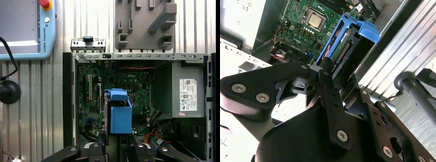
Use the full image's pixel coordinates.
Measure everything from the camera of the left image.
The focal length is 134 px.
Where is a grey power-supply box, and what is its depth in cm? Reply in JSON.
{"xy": [184, 91], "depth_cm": 32.1}
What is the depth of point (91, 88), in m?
0.449
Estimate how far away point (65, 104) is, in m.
0.298
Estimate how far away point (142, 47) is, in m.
0.473
